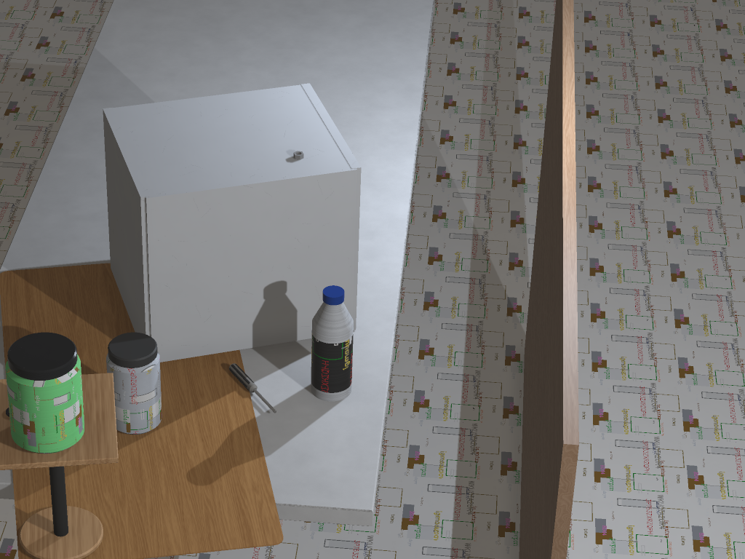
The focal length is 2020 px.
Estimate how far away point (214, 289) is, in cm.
287.0
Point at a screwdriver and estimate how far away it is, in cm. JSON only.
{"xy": [247, 383], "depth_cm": 285.5}
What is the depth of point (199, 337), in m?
2.908
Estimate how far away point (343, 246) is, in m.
2.899
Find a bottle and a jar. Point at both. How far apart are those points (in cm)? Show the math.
Bottle: at (332, 347), depth: about 279.7 cm
Jar: at (135, 382), depth: about 271.3 cm
Offset across the image: about 26.6 cm
Depth offset = 279.7 - 271.3 = 8.4 cm
Total distance = sqrt(offset across the image^2 + depth offset^2) = sqrt(26.6^2 + 8.4^2) = 27.9 cm
